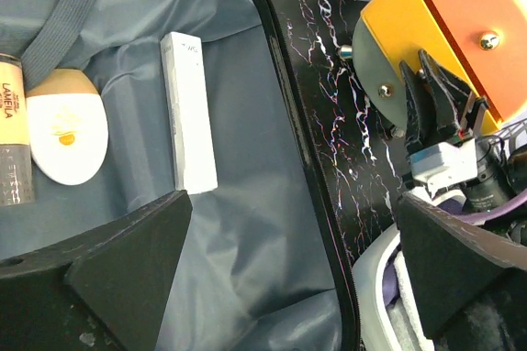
[request] Which is safer from a crop that removes the bottom part of the photo, the beige tube at 15,149 or the small metal knob at 490,39?
[reply] the small metal knob
[request] If the beige tube at 15,149 were turned to face away from the small metal knob at 490,39, which way would it face in the image, right or left?
[reply] left
[request] A laser rangefinder at the camera fires one pulse that strikes both the small metal knob at 490,39 and the beige tube at 15,149. Does the reflection off the small metal knob at 490,39 come back earlier?
[reply] no
[request] Listing the small metal knob at 490,39 and the beige tube at 15,149 by position from left to right, someone accidentally reversed the order. Which ended up first, the beige tube at 15,149 or the small metal knob at 490,39?
[reply] the small metal knob
[request] Suppose the image is rotated 180 degrees. Which of the beige tube at 15,149 or the small metal knob at 490,39 would end up nearer the bottom edge?
[reply] the small metal knob
